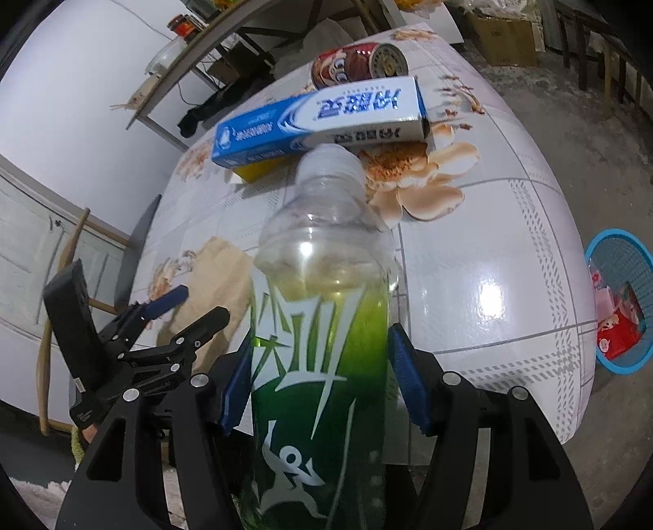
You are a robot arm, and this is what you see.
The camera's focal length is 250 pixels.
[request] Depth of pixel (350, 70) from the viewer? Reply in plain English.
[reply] The range from the camera to pixel (350, 70) is 17.9 cm.
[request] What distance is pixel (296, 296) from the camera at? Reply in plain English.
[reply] In this image, the depth of pixel (296, 296) is roughly 8.9 cm.
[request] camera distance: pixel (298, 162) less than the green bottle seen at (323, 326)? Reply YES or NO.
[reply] NO
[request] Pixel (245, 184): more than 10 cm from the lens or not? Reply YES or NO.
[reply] YES
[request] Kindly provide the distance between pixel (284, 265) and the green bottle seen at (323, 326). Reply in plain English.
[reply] Measured in 3D, the distance from pixel (284, 265) to the green bottle seen at (323, 326) is 2.7 cm.
